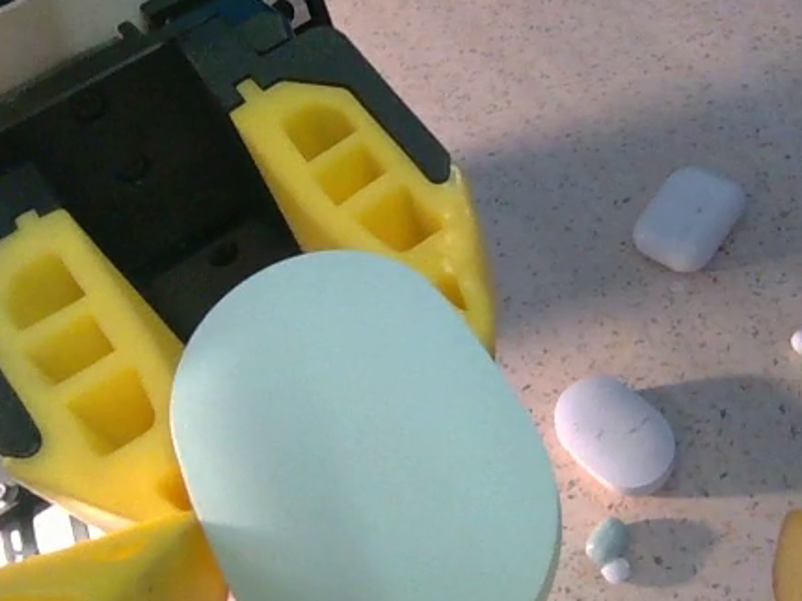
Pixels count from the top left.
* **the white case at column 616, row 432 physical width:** 4.1 centimeters
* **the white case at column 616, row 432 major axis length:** 6.0 centimeters
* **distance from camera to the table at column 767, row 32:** 45.8 centimeters
